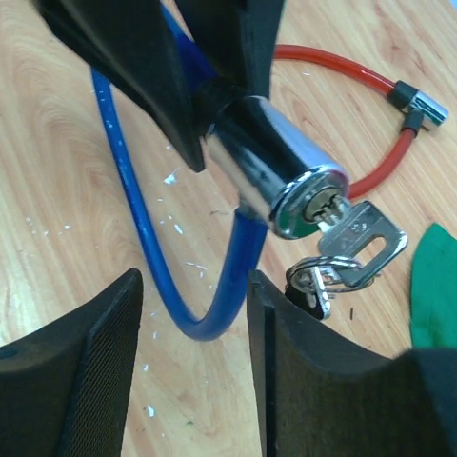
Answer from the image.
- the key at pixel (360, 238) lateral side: Right
